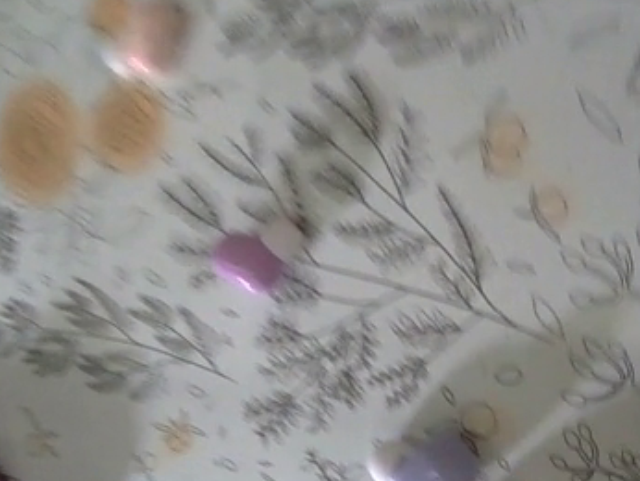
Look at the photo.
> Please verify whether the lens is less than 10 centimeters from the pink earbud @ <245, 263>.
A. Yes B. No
B.
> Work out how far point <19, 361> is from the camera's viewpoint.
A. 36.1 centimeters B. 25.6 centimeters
B.
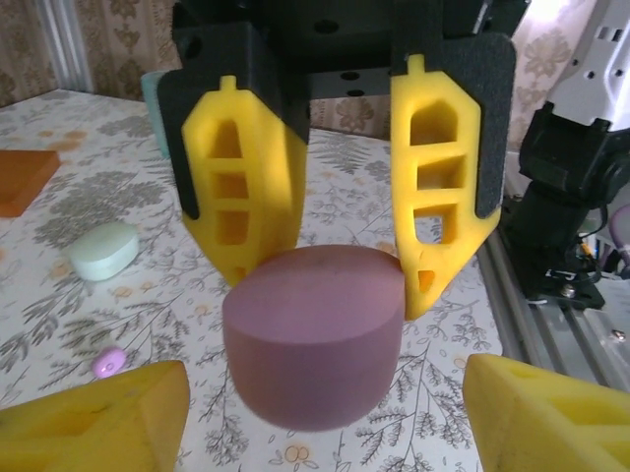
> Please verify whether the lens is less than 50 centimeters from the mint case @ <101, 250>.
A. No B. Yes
B.
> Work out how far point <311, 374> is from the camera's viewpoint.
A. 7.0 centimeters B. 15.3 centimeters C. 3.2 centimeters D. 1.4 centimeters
A.
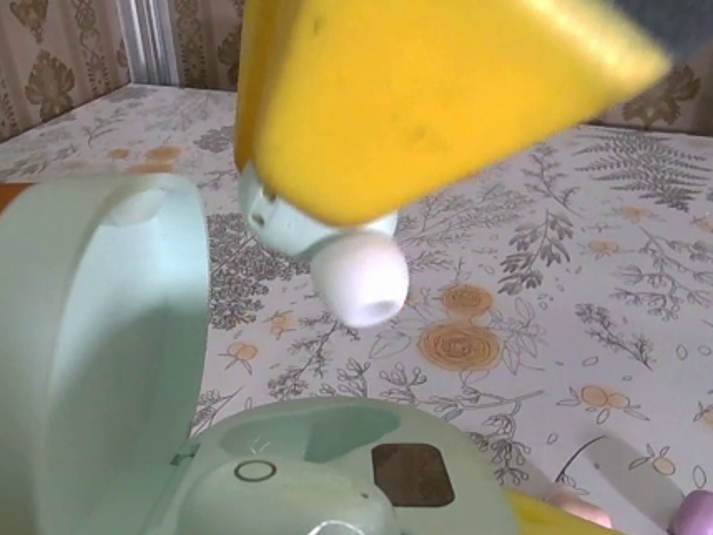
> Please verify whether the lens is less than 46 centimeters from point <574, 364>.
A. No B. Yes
B.
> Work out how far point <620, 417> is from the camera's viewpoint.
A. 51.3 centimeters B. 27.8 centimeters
B.
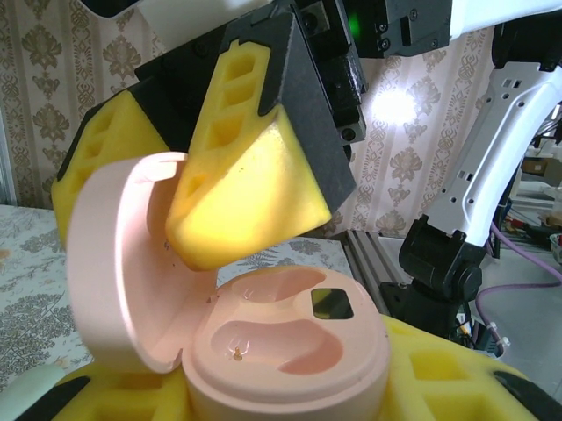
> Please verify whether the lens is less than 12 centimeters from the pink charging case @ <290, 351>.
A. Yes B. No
A.
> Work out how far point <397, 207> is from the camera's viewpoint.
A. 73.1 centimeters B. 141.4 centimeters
A.
